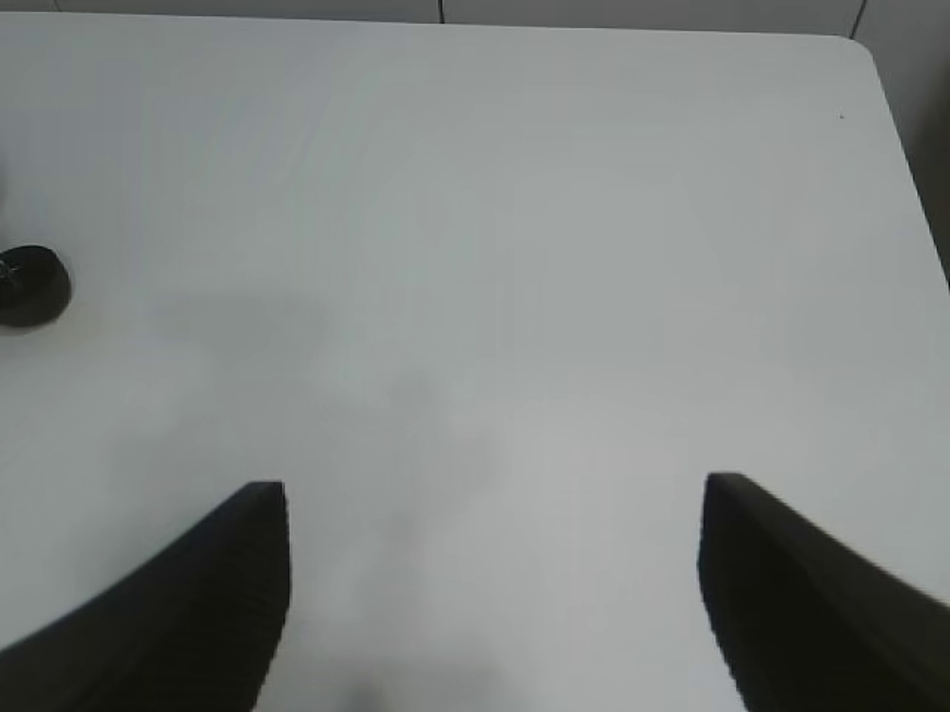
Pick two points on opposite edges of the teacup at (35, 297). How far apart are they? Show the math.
Real span ≈ 4.8 cm
Endpoints: (35, 245), (35, 327)
Apparent span = 327 - 245 = 82 px
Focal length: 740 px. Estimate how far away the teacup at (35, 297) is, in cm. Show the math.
Depth = focal length * real span / apparent span = 740 * 4.8 / 82 = 43.3 cm
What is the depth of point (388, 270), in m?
0.451
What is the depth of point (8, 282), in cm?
41.8
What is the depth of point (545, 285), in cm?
44.8
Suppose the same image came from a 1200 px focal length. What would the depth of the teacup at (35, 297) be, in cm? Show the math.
Depth = focal length * real span / apparent span = 1200 * 4.8 / 82 = 70.2 cm
